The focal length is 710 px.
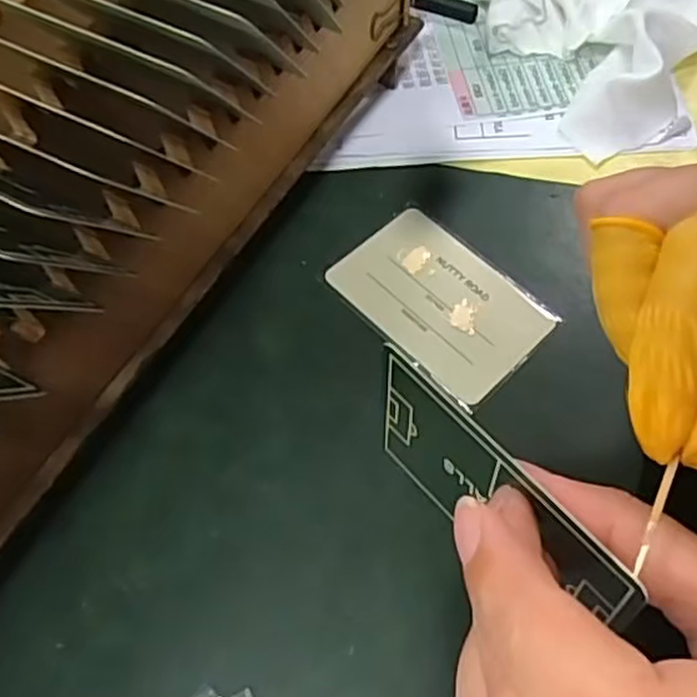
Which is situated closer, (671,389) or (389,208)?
(671,389)

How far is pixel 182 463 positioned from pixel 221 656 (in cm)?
6.6

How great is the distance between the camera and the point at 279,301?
295 millimetres

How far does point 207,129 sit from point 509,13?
0.193 metres

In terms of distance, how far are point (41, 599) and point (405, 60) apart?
28.0cm

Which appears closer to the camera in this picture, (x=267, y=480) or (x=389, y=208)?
(x=267, y=480)

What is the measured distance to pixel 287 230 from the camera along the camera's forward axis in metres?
0.315

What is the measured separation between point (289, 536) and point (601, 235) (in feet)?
0.493

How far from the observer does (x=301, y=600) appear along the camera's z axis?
0.243m

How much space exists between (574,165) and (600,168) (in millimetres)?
13

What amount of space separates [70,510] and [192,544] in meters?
0.043

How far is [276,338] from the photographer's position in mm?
287

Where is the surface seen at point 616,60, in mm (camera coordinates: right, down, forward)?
(138, -149, 346)

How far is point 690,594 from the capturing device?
0.150 metres

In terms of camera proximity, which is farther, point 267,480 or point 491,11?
point 491,11

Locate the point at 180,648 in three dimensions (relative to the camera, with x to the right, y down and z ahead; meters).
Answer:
(-0.051, 0.094, 0.240)

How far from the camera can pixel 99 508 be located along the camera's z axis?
26.0 cm

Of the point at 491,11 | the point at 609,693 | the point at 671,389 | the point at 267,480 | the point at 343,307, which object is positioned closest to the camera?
the point at 609,693

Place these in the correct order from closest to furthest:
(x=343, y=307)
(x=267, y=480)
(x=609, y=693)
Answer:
(x=609, y=693), (x=267, y=480), (x=343, y=307)

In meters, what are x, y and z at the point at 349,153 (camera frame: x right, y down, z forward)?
(0.001, -0.091, 0.329)

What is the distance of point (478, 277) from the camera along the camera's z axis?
0.969 feet

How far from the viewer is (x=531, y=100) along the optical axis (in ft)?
1.116

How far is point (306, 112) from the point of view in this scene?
0.295 meters
